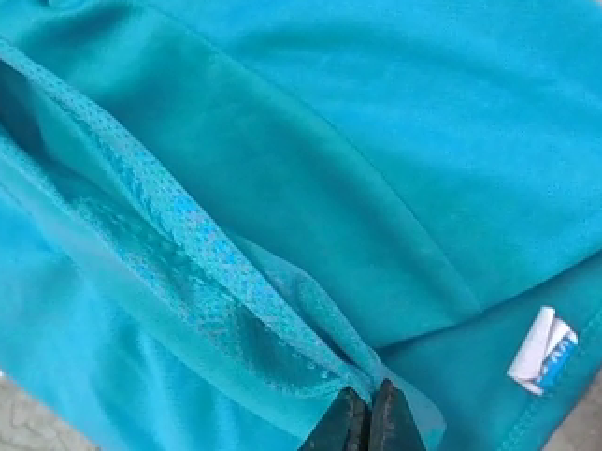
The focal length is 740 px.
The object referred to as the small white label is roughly 1.0 inches long.
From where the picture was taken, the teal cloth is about 9.4 inches away.
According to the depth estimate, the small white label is 9.7 inches from the camera.
